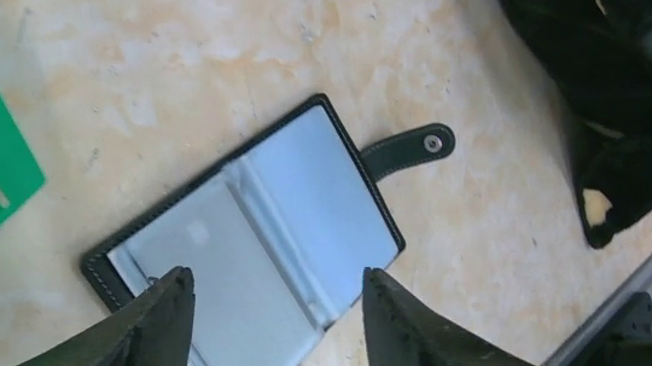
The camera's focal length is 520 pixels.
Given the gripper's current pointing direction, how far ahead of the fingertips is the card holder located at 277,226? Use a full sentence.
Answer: The card holder located at 277,226 lies ahead of the gripper tips, along the gripper axis, by 7.6 cm.
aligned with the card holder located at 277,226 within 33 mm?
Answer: no
